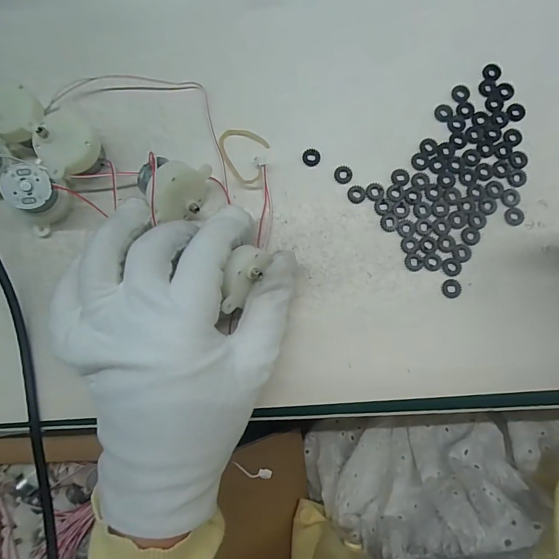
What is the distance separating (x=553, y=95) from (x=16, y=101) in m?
0.312

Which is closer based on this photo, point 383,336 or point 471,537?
point 383,336

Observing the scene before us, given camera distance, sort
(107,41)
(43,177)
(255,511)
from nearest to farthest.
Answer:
1. (43,177)
2. (107,41)
3. (255,511)

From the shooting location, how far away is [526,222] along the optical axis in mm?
219

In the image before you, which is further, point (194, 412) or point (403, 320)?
point (403, 320)

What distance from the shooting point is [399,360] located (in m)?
0.213

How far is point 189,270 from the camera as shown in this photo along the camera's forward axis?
17.5 cm

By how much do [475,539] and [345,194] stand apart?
9.20 inches

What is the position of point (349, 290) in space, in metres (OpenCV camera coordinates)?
(0.040, 0.006, 0.215)

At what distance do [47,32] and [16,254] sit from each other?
5.81 inches

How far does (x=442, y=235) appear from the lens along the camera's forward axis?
0.219 m

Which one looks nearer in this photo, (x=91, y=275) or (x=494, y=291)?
(x=91, y=275)

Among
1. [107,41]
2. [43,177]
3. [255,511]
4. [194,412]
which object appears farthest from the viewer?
[255,511]

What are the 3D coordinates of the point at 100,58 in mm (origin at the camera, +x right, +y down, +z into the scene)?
(-112, -139, 236)

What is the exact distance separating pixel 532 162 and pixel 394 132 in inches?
3.25

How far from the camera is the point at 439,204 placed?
0.222 m

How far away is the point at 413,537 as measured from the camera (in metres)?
0.269

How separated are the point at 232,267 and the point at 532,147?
0.191 metres

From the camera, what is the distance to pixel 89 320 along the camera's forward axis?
179mm

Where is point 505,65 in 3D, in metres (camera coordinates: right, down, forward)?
(0.138, -0.131, 0.229)

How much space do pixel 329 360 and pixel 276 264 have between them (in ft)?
0.209

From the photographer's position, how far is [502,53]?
0.230 m

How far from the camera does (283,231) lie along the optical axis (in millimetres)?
224
